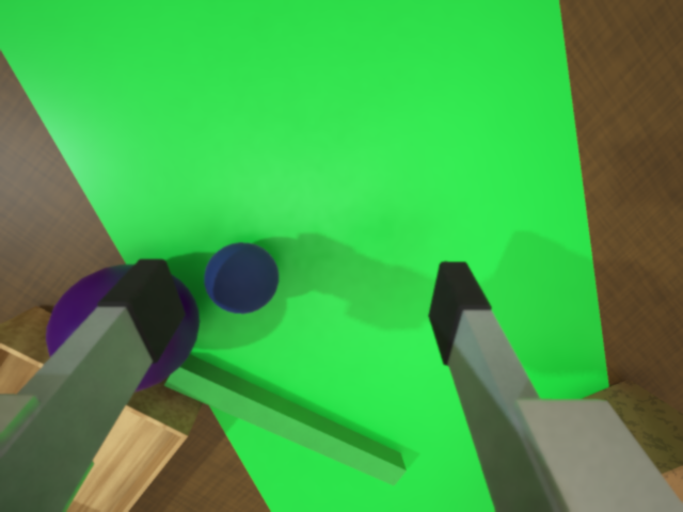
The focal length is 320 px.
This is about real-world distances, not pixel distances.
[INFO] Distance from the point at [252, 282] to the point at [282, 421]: 9cm
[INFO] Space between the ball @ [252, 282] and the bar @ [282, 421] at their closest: 4cm
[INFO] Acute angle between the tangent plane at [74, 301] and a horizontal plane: 51 deg
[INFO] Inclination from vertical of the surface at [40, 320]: 0 deg
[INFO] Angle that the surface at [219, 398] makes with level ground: 0 deg
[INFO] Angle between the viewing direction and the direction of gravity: 16 deg
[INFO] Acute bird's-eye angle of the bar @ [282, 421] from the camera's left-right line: 33 deg
